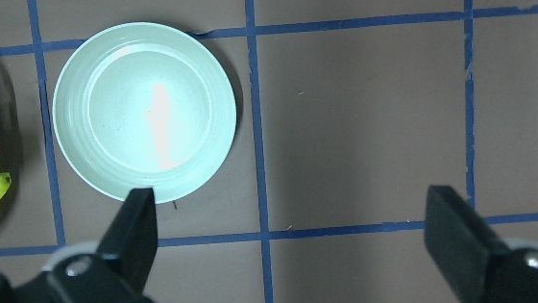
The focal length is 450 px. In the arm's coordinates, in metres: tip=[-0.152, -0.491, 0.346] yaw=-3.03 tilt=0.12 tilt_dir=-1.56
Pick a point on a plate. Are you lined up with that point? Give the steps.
Plate: pixel (146, 113)
Spot straight below the gripper: (271, 95)
Error right in the picture: about -0.140 m
Error up in the picture: about -0.018 m
Picture right, in the arm's axes = (cos(yaw), sin(yaw)) = (cos(-3.03), sin(-3.03)) = (-0.994, -0.111)
Picture up, in the arm's axes = (-sin(yaw), cos(yaw)) = (0.111, -0.994)
Move = error right * picture right + error up * picture up = -0.140 * (-0.994, -0.111) + (-0.018) * (0.111, -0.994) = (0.137, 0.033) m
Goal = tip + move = (-0.152, -0.491) + (0.137, 0.033) = (-0.015, -0.458) m
Length of the move = sqrt(0.137^2 + 0.033^2) = 0.141 m
Lined up (within 0.02 m)? 0.141 >= 0.02, so no
